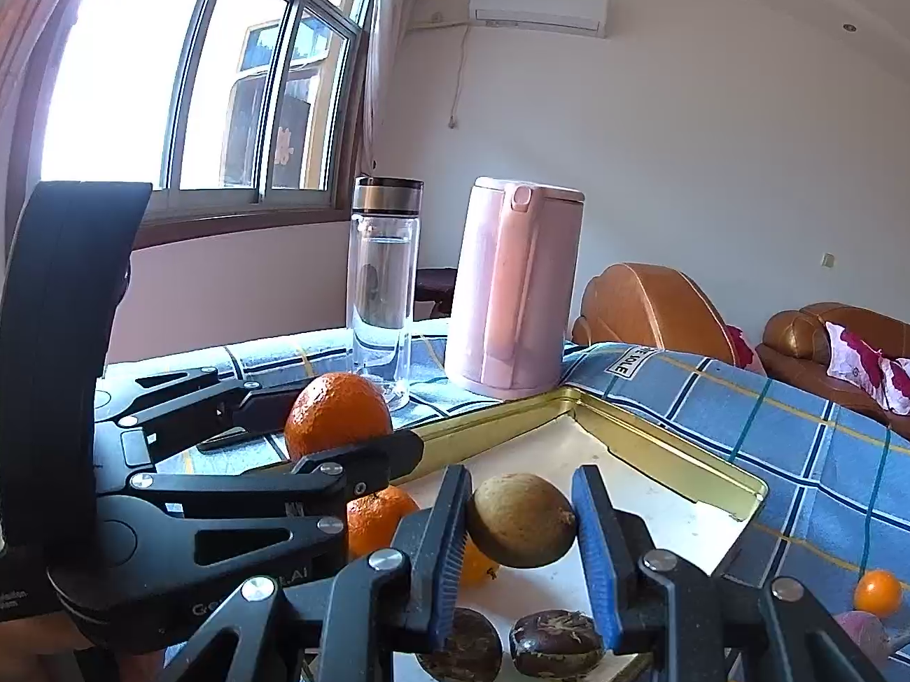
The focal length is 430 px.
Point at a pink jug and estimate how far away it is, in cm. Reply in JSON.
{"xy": [507, 331], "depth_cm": 38.0}
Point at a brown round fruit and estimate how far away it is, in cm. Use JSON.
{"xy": [522, 521], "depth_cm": 10.0}
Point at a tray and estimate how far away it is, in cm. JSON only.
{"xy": [697, 489], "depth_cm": 29.6}
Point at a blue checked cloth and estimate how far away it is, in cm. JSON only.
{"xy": [857, 499], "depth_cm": 28.9}
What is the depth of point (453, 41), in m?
2.013
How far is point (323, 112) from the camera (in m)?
1.745
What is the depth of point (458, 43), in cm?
201.9
